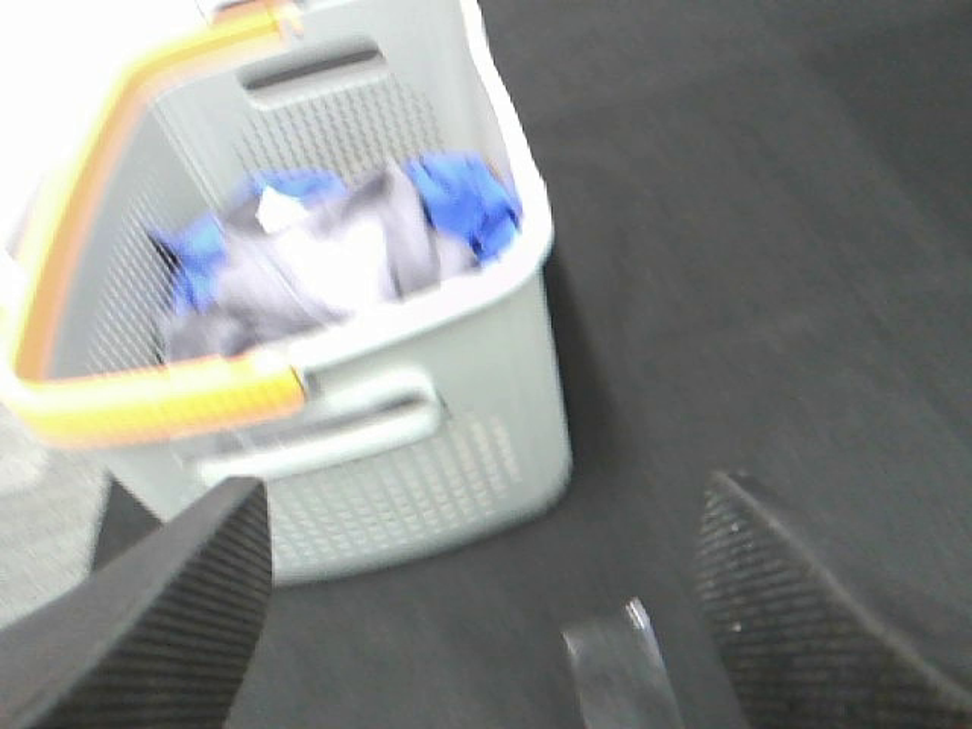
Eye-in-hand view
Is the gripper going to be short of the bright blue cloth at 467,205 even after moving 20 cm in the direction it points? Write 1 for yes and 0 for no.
1
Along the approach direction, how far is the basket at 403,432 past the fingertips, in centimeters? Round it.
21 cm
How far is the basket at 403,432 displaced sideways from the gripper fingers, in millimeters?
34 mm to the left
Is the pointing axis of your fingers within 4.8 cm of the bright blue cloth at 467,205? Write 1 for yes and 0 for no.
1
